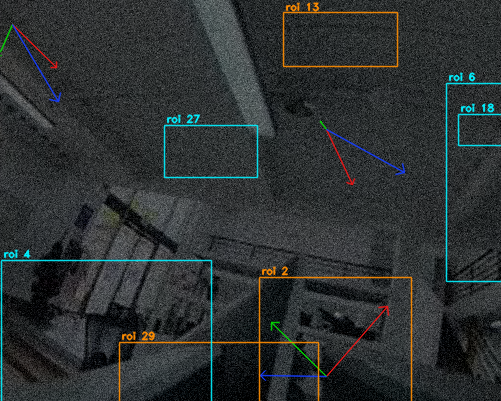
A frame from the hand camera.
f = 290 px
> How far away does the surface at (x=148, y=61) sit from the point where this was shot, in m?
2.10 m
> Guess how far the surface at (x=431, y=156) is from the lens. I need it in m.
2.06 m
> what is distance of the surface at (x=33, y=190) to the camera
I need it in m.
4.21 m
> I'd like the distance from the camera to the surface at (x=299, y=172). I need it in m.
2.90 m
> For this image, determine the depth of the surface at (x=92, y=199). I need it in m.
5.38 m
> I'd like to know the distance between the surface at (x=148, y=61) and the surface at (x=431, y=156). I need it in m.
2.34 m
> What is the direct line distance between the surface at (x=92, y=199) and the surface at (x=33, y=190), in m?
1.26 m
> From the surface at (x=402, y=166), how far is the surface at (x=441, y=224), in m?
0.88 m
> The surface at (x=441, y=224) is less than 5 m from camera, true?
Yes
